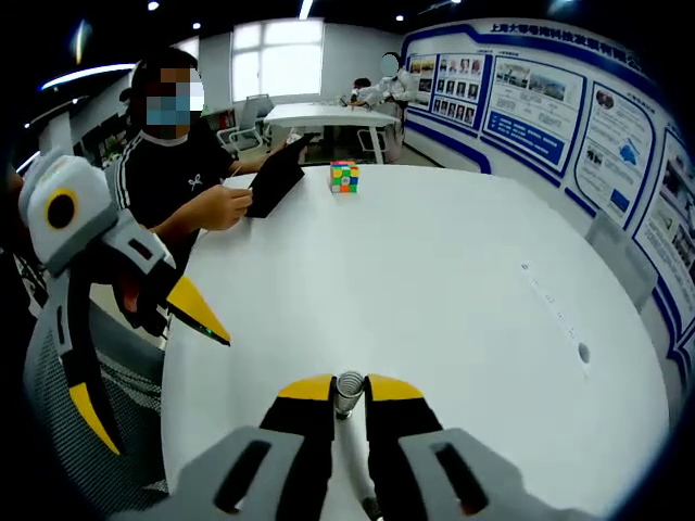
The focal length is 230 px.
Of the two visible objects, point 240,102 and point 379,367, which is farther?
point 240,102

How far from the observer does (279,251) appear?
13.11 inches

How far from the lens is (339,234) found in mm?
370

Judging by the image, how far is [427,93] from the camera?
2.703m

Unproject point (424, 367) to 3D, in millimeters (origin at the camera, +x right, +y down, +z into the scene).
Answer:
(77, 106, 217)

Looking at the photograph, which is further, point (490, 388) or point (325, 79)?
point (325, 79)

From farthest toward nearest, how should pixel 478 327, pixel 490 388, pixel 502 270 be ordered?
pixel 502 270 > pixel 478 327 > pixel 490 388

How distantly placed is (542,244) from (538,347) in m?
0.337

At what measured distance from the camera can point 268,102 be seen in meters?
2.756

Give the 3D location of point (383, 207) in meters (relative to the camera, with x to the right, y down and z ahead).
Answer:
(0.065, -0.120, 0.447)

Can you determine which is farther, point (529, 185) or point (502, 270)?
point (529, 185)

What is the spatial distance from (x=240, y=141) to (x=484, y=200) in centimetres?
250.2

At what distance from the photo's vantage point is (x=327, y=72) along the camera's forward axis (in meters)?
2.995

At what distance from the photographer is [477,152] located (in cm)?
220.8

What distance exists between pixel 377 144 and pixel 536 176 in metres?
1.575

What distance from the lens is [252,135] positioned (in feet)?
6.676

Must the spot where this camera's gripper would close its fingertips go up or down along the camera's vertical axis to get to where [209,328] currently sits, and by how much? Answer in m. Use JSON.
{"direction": "up", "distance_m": 0.022}

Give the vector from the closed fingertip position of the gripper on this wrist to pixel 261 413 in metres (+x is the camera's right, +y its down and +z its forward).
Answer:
(-0.089, 0.075, 0.045)

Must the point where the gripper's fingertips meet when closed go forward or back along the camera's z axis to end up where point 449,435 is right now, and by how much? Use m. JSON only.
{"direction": "back", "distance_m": 0.077}

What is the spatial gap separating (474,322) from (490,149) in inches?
104.23

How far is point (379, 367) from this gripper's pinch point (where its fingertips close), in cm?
10.2

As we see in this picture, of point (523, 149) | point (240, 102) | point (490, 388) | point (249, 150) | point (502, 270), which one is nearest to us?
point (490, 388)

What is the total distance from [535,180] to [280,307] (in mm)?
2401

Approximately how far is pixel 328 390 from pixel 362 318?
0.582ft

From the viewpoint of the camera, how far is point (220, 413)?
16.1 cm

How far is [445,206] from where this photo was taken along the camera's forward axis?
0.481 m

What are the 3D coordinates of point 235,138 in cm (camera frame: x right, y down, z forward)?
(-129.5, -143.7, 200.9)
